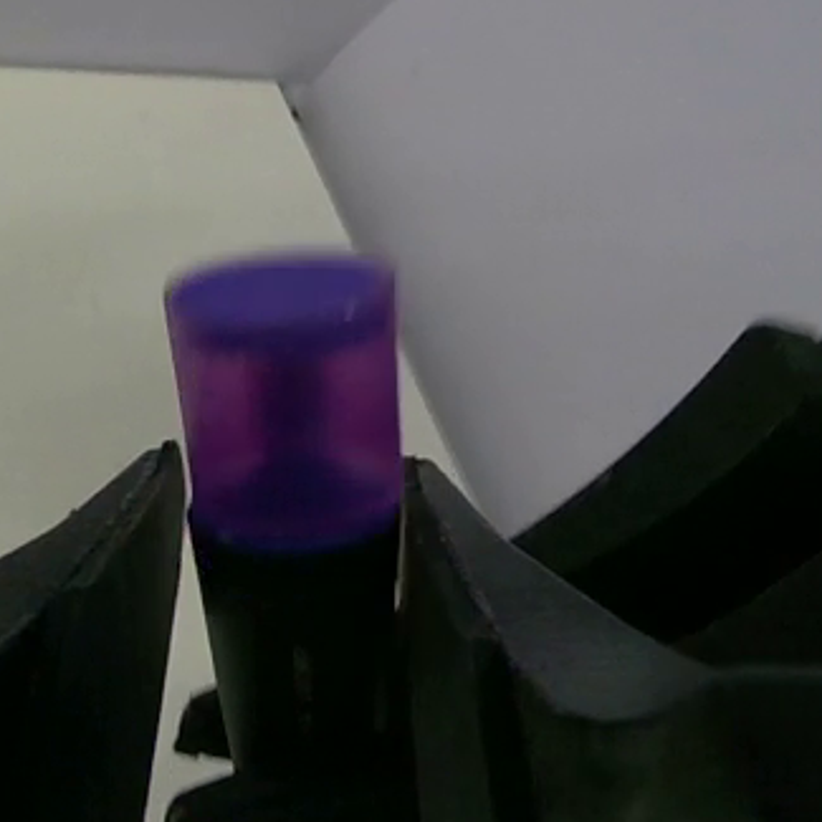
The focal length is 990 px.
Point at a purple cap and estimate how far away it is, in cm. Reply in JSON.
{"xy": [279, 337], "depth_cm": 10.5}
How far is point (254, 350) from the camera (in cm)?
10.6
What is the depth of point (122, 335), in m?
0.651
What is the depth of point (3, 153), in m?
0.654
